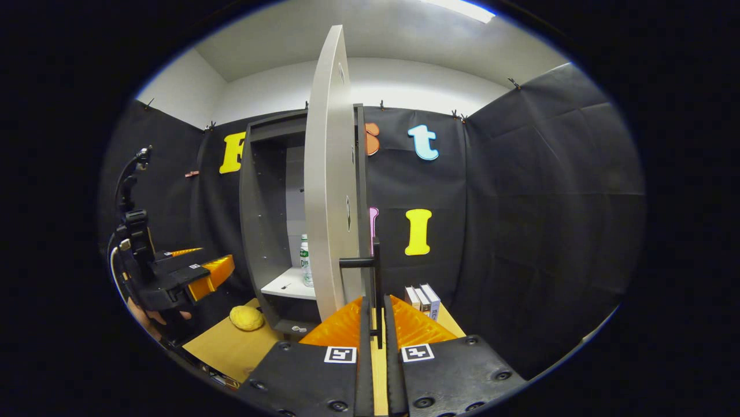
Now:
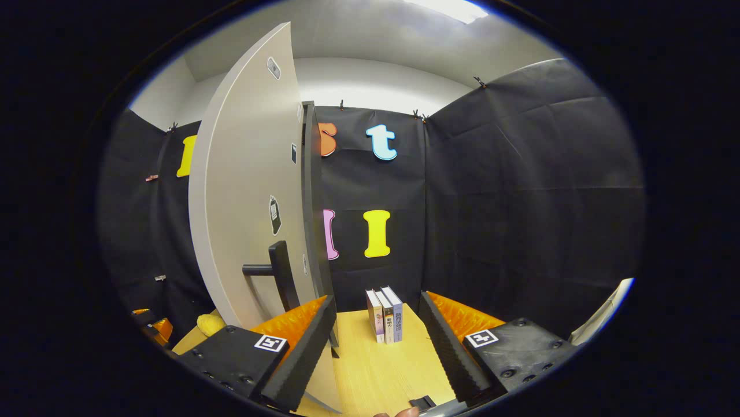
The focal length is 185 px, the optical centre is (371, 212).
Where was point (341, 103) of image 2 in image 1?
[381, 103]
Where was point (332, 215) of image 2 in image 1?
[376, 213]
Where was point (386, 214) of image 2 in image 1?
[428, 213]
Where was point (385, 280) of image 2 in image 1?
[424, 277]
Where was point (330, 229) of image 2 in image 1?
[374, 227]
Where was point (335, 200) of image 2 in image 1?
[379, 198]
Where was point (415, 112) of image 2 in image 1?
[454, 112]
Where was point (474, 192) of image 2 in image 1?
[513, 194]
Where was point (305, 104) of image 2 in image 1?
[355, 106]
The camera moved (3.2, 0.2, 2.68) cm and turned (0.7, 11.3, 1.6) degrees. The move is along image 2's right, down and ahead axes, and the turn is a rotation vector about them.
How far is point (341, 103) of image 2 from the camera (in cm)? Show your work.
Match in image 1: (381, 103)
Lens distortion: too large to triangulate
Depth ≈ 91.2 cm
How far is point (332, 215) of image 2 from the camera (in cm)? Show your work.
Match in image 1: (376, 213)
Lens distortion: small
With the camera's turn undone = (376, 213) rotated by (-0.7, -11.3, -1.6) degrees = (339, 216)
Disparity in x = 339 − 332 = 7 px, too small to triangulate
Depth ≈ 91.0 cm
